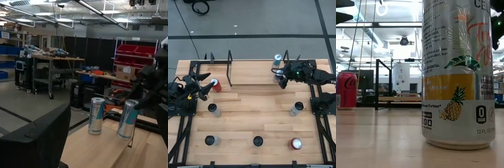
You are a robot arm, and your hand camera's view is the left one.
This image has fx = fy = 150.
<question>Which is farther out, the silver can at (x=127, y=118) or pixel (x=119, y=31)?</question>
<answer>pixel (x=119, y=31)</answer>
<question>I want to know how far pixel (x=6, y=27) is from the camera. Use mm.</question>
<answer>5497mm</answer>
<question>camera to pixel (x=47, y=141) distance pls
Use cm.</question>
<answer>6.7cm</answer>
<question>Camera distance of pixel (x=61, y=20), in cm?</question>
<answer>527.1cm</answer>
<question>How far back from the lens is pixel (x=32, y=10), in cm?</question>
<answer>535.5cm</answer>
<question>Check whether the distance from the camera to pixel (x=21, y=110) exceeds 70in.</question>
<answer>yep</answer>
